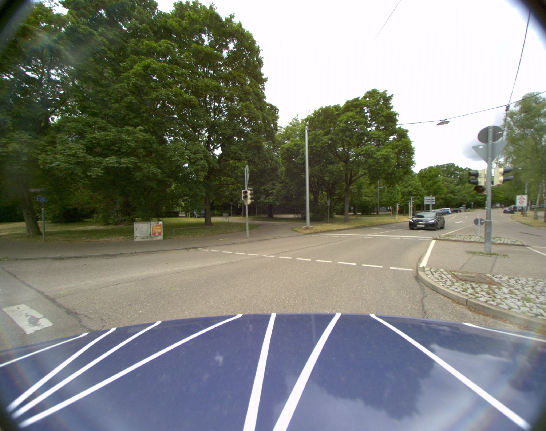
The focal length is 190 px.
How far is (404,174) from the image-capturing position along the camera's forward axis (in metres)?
18.3

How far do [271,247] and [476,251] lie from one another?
923cm

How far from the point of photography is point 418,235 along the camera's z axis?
48.2ft

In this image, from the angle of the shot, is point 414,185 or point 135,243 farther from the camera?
point 414,185

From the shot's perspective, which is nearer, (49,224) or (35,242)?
(35,242)

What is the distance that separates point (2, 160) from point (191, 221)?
67.6 feet

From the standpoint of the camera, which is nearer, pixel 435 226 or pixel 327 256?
pixel 327 256

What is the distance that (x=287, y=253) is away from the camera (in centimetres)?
906

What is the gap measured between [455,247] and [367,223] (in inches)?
617

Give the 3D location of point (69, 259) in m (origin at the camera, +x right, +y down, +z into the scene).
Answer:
(-8.32, 1.69, 7.82)

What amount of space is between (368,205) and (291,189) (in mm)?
23255

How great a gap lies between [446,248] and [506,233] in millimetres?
12563

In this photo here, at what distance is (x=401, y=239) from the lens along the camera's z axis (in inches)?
492

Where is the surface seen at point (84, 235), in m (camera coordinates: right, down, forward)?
(-13.62, 1.26, 13.75)

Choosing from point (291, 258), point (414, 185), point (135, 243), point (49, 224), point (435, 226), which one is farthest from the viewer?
point (414, 185)

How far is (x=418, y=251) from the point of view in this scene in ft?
27.9

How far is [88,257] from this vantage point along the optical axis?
26.7 feet

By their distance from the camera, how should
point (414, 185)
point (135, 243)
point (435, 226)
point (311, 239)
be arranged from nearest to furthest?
point (135, 243) < point (311, 239) < point (435, 226) < point (414, 185)

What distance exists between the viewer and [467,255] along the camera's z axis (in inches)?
304

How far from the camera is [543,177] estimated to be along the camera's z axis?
18947mm

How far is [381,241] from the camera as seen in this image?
11.9m

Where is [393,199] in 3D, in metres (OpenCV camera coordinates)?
(19.79, -2.95, 31.69)

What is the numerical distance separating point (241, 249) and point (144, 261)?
405 cm
